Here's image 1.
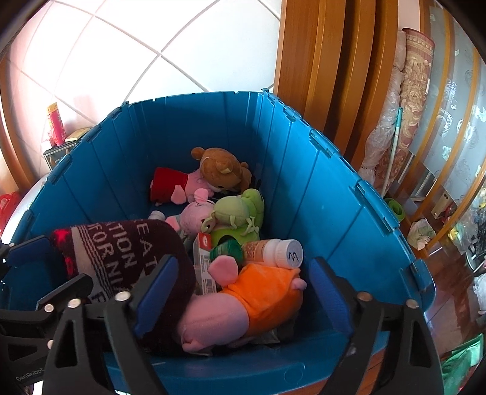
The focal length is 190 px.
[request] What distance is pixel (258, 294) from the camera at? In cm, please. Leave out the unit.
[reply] 20.5
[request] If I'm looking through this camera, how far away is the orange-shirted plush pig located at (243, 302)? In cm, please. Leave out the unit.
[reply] 19.5
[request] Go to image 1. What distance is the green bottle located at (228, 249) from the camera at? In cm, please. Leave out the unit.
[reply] 28.3
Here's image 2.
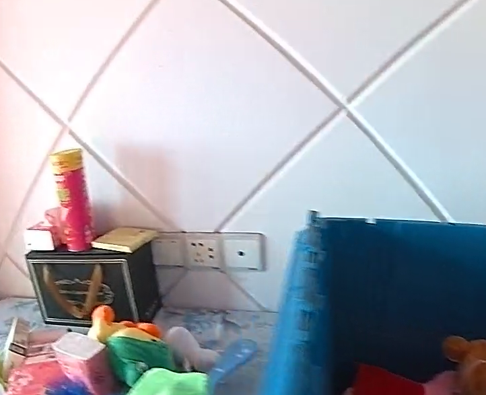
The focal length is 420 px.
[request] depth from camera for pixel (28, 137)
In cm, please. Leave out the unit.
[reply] 91.4
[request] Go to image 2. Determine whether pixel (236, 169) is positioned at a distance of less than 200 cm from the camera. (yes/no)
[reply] Yes
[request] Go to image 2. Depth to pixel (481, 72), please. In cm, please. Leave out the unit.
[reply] 66.9
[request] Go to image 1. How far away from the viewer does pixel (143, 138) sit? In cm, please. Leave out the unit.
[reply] 48.5
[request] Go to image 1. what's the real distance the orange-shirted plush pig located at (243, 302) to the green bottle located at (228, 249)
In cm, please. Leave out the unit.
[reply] 10.0
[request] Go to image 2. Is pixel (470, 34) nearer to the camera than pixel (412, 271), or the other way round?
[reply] pixel (412, 271)
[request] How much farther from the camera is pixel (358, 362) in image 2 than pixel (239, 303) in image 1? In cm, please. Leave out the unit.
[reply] 37.7
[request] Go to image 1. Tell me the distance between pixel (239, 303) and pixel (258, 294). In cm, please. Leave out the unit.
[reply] 2.7
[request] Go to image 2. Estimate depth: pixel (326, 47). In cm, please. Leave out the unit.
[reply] 73.0
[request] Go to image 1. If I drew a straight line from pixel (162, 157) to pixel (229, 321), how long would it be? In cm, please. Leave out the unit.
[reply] 51.1
